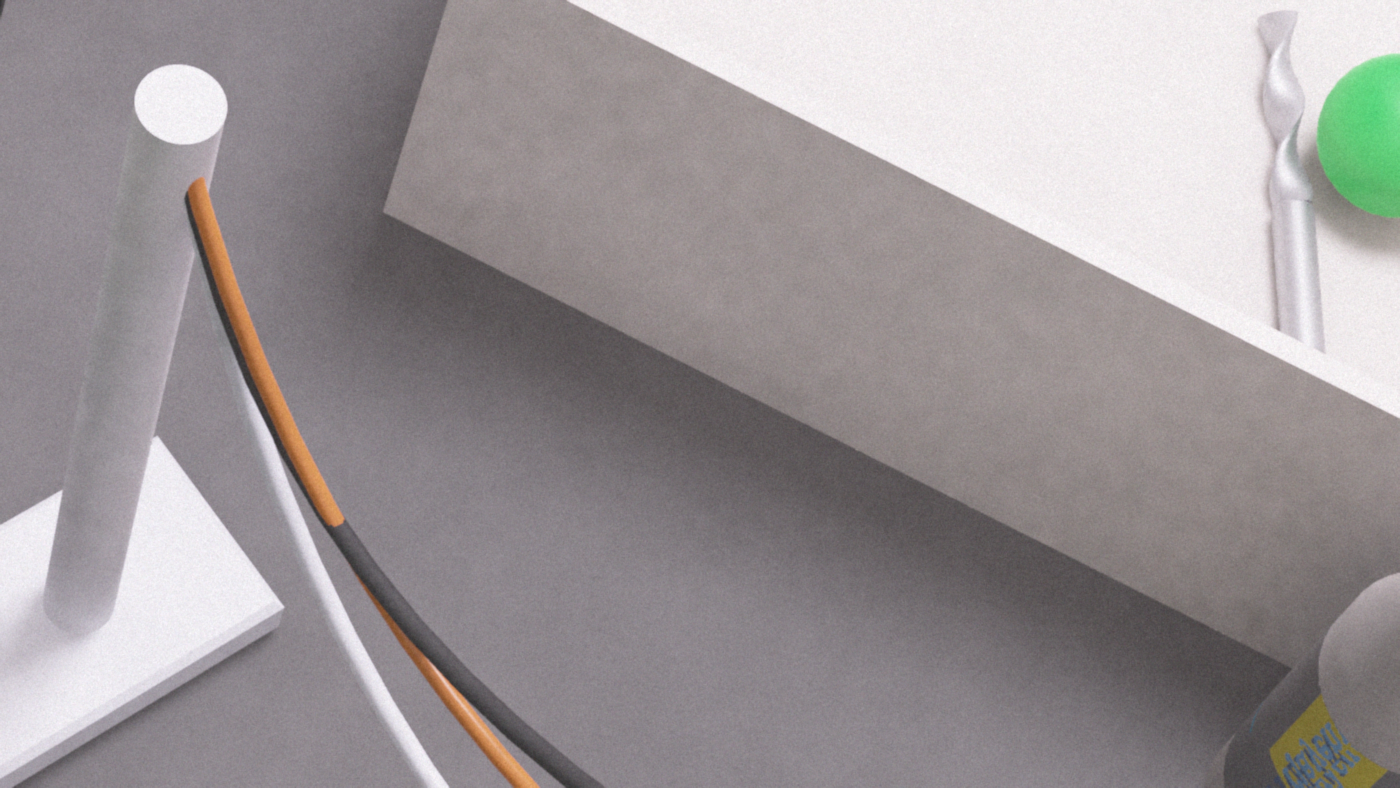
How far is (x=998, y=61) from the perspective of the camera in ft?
3.42

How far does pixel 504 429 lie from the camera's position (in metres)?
0.96

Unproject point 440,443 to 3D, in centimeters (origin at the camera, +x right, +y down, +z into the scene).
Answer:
(-6.3, 1.2, 95.9)

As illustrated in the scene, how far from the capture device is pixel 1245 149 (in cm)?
104.7

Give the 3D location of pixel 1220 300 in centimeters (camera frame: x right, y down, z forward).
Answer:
(13.4, -2.4, 102.4)

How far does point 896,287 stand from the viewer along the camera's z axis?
919 millimetres

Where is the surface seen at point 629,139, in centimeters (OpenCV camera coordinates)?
(-1.6, -5.9, 91.5)

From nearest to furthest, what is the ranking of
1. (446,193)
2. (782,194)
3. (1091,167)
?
(782,194), (446,193), (1091,167)

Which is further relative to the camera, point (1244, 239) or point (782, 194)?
point (1244, 239)

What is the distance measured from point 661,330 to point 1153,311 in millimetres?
143

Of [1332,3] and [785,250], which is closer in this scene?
[785,250]

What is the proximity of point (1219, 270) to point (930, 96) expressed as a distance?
8.7cm

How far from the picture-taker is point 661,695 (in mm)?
942

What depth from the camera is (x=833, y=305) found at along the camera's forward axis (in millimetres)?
936

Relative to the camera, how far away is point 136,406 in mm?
801

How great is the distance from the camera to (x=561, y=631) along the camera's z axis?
37.17 inches

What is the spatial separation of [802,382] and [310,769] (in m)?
0.15

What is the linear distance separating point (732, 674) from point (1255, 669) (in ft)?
0.44

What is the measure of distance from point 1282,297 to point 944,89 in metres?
0.10

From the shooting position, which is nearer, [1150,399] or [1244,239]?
[1150,399]

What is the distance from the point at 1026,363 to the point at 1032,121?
5.16 inches

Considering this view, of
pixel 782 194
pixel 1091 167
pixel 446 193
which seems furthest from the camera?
pixel 1091 167

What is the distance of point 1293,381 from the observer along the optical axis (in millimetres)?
884
